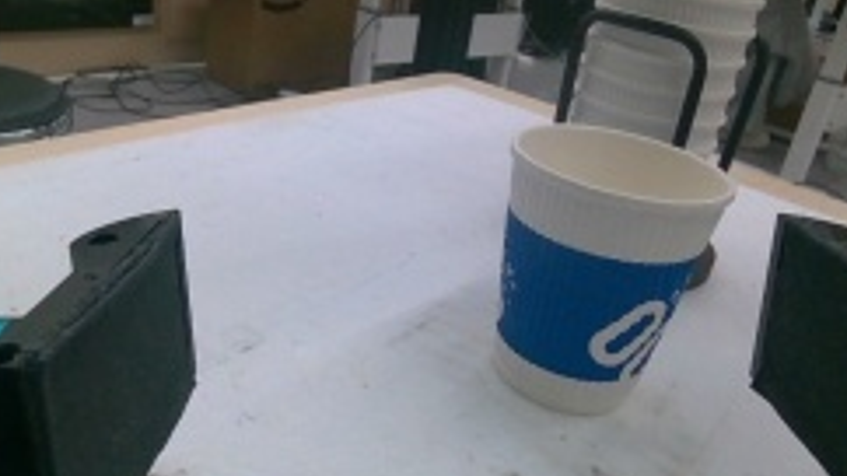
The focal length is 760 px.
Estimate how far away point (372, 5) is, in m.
2.35
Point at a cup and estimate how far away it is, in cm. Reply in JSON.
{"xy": [621, 201], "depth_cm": 23.7}
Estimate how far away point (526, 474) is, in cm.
25.4
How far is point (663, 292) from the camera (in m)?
0.26
